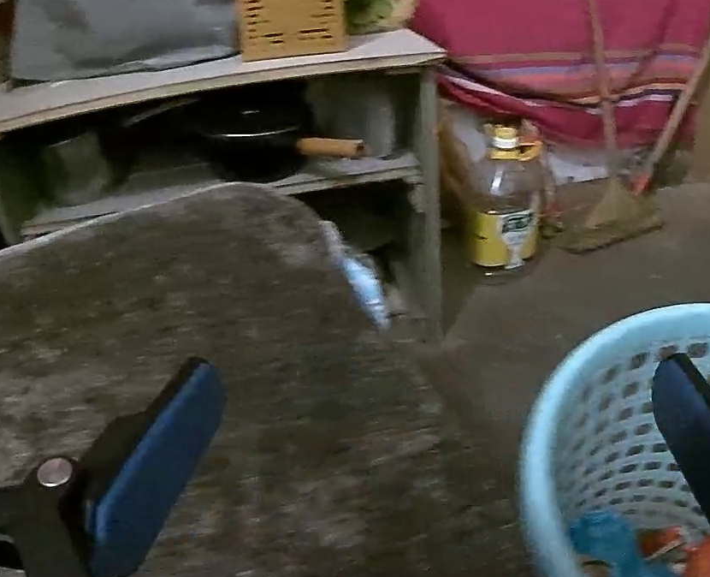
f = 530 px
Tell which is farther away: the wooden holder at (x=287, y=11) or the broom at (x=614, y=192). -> the broom
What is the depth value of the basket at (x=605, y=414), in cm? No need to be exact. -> 30 cm
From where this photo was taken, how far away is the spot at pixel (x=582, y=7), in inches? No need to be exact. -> 42 in
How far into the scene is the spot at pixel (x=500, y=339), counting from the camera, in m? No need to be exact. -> 1.00 m
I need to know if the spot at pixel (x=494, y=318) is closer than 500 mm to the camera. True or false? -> false
